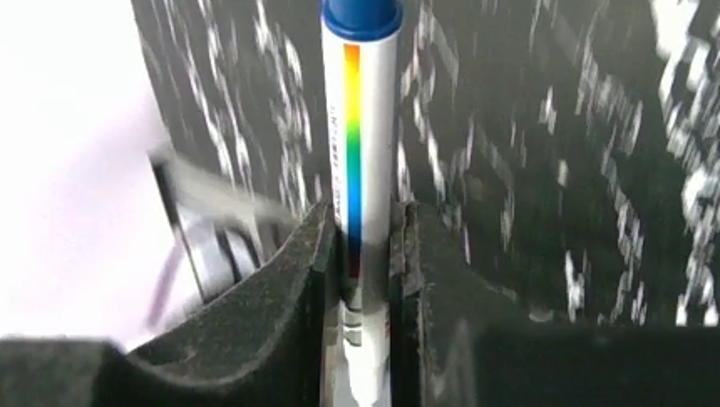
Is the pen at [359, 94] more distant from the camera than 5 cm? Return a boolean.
true
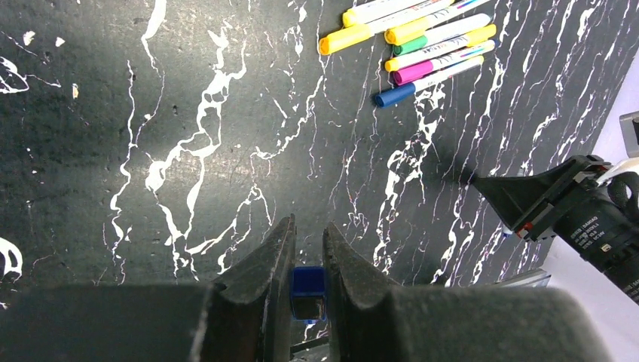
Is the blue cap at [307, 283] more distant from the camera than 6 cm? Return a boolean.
true
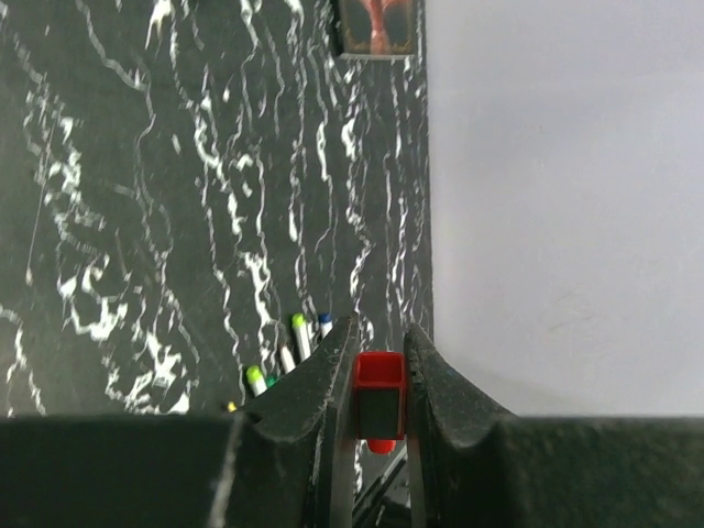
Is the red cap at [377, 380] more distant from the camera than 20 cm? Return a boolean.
false
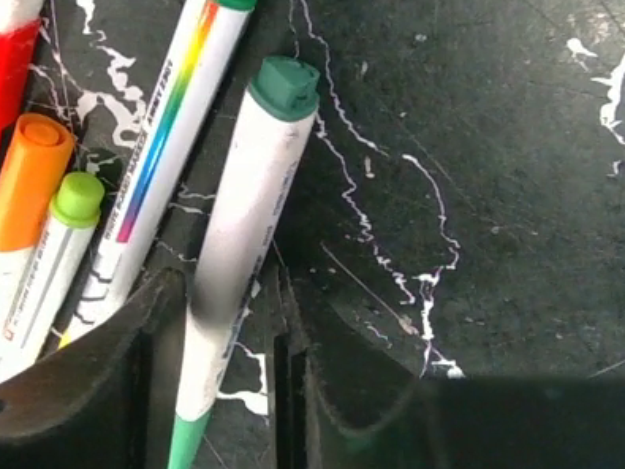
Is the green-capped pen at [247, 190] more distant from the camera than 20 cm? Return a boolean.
false
